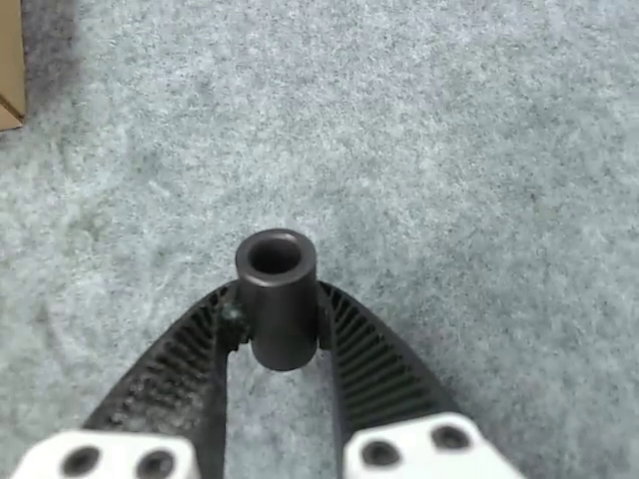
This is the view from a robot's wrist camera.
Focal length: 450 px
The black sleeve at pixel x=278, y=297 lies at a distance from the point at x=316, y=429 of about 5.7 cm.
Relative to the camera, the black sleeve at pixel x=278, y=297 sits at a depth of 10.5 cm.
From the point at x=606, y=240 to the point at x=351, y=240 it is 8.8 cm.
